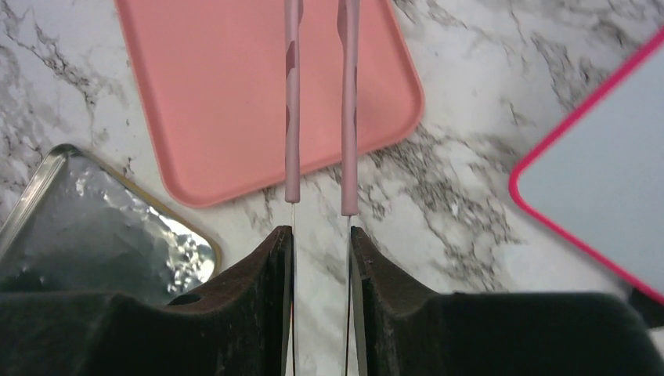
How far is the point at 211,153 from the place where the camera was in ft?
0.936

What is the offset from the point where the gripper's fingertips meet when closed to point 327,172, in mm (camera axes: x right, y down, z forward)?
(0, -33, 127)

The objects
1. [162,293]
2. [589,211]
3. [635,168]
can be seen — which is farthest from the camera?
[162,293]

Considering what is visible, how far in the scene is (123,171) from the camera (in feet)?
0.970

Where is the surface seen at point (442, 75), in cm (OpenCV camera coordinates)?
(8.7, -9.2, 27.2)

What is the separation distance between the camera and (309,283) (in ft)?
0.887

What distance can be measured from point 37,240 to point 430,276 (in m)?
0.340

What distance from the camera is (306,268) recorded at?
272 mm

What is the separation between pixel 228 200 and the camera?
0.283m

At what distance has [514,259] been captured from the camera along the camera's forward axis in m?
0.255

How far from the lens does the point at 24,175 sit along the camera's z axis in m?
0.306

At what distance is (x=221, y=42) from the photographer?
29.2 centimetres

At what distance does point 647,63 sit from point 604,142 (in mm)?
43

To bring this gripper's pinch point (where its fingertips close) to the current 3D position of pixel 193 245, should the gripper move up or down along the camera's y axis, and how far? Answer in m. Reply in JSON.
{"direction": "down", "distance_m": 0.027}

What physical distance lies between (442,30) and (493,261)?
188 millimetres

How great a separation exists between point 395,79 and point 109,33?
264 mm

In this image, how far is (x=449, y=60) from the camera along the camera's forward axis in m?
0.272

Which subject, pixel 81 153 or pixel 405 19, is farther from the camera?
pixel 81 153

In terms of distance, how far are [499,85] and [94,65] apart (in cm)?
35.4

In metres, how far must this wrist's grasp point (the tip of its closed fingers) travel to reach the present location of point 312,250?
0.127

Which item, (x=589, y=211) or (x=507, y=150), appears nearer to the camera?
(x=589, y=211)

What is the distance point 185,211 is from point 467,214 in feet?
0.755

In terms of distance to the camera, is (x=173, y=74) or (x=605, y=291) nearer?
(x=605, y=291)

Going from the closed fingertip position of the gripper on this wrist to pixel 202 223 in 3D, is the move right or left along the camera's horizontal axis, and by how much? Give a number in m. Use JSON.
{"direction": "left", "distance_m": 0.105}

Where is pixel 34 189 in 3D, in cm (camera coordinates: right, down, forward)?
(-26.8, -0.1, 30.1)

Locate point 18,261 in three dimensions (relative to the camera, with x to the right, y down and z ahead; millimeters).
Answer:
(-280, 63, 299)

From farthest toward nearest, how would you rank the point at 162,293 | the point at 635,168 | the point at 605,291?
the point at 162,293 > the point at 605,291 > the point at 635,168
